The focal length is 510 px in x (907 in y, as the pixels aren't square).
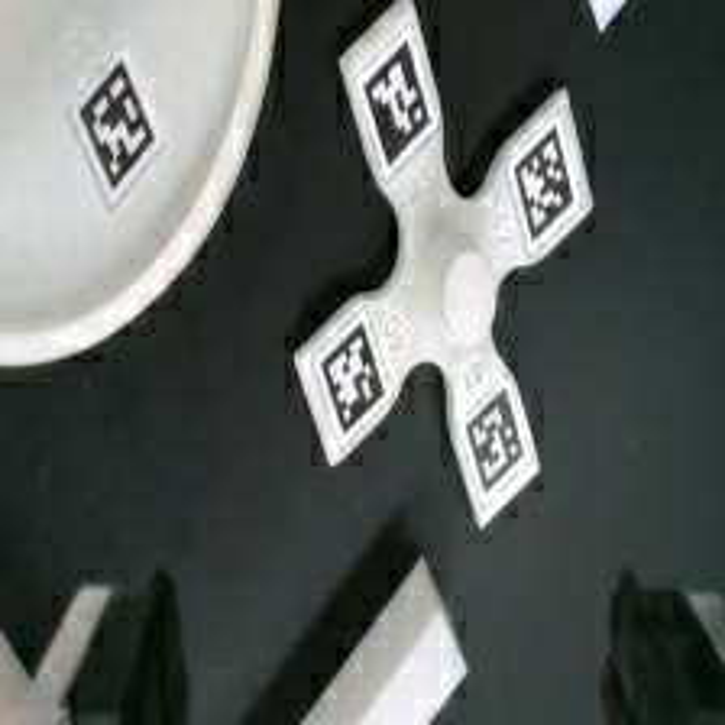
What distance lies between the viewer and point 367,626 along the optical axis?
0.788ft

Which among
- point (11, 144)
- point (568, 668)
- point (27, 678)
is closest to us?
point (11, 144)

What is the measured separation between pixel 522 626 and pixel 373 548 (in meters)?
0.08

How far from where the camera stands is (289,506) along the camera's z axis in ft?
0.75

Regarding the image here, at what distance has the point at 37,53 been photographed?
192 millimetres

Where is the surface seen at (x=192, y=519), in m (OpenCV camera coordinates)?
(-0.076, 0.040, 0.223)

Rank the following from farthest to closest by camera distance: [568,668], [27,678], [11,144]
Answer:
[568,668] → [27,678] → [11,144]

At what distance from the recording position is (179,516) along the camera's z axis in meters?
0.22

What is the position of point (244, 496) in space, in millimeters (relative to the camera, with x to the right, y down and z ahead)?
(-54, 35, 225)

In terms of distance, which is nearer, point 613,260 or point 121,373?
point 121,373

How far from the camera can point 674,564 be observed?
0.849ft

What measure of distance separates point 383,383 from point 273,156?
7.0 cm

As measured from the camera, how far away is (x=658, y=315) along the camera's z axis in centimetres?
24.2

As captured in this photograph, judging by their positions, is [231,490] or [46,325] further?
[231,490]

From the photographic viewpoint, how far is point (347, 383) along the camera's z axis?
215 millimetres

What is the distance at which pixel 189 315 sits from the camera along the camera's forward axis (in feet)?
0.70

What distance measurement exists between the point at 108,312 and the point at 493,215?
15.4 cm

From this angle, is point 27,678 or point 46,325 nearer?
point 46,325

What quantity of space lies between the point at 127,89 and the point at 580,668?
0.26 m

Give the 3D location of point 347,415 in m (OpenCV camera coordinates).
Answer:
(-0.008, 0.014, 0.216)

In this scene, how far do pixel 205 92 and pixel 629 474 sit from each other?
0.710 ft

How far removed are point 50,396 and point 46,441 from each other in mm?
11

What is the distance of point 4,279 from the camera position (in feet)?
0.65
